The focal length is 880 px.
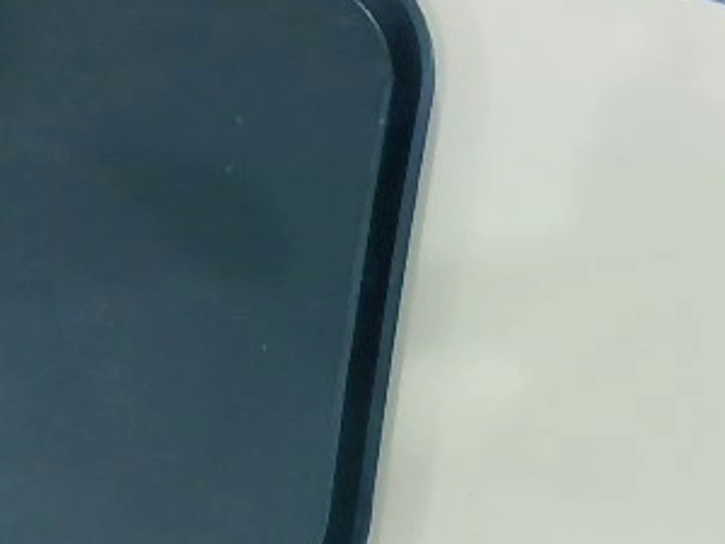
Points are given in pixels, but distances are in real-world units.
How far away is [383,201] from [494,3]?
94 mm

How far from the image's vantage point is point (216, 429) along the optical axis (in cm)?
30.6

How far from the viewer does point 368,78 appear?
324mm

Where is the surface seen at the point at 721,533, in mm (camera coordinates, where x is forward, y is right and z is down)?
(310, 138, 101)

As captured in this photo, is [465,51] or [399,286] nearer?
[399,286]

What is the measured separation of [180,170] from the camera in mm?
318

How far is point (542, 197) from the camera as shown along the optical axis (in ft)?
1.07

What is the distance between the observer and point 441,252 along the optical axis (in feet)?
1.05

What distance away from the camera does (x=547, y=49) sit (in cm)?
33.3

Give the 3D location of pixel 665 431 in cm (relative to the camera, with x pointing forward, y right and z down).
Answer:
(31.4, 11.4, 6.0)

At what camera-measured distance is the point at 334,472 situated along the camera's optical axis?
305 millimetres

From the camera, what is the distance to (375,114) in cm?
32.2

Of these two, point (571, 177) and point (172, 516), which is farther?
point (571, 177)

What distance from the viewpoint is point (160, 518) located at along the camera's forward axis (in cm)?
30.2

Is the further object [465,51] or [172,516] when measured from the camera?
[465,51]

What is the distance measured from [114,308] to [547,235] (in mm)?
162

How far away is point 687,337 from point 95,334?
22.2cm

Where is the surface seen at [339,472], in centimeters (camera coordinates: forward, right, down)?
(30.4, -0.9, 7.0)

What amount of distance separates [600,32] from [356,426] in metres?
0.18

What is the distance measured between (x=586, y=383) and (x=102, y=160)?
7.83 inches

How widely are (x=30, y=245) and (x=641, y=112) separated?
23.9 centimetres
